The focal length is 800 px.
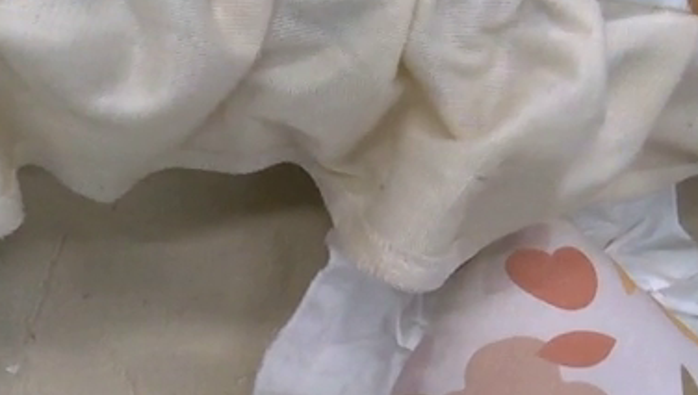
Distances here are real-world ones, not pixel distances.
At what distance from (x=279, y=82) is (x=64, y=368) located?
14.7 cm

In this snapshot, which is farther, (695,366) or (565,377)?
(695,366)

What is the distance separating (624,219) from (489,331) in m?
0.087

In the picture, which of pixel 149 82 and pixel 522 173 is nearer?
pixel 149 82

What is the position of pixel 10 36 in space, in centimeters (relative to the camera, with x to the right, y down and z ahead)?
(-7.5, -3.6, 17.8)

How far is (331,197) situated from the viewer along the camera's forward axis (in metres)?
0.239

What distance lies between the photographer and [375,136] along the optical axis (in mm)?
227

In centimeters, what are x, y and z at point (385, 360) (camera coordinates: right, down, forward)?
(1.3, 5.8, 27.8)

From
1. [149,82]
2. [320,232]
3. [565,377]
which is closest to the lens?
[149,82]

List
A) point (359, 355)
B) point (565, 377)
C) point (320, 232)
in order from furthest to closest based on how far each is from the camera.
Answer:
point (320, 232)
point (359, 355)
point (565, 377)

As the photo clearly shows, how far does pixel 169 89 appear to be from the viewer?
0.195 metres

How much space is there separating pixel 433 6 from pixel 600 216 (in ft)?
0.468

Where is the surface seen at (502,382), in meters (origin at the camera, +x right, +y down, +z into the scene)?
(0.049, 0.059, 0.252)

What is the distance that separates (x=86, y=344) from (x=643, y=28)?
21.2 centimetres

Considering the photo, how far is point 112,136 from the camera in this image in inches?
7.89

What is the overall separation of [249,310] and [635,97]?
0.157 meters

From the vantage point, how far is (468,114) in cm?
21.7

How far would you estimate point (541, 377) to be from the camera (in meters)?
0.254

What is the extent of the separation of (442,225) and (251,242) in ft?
0.357

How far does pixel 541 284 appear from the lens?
0.272 meters

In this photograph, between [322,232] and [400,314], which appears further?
[322,232]

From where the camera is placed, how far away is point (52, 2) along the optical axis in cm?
18.2

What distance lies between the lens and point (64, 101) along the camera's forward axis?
191 mm
